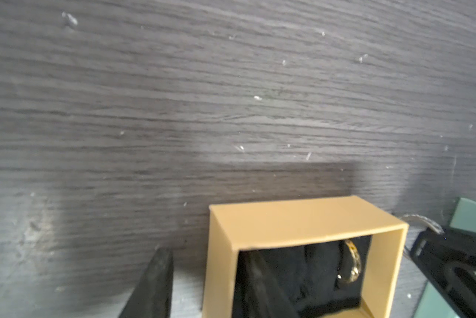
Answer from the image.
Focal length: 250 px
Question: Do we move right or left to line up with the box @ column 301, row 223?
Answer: Right

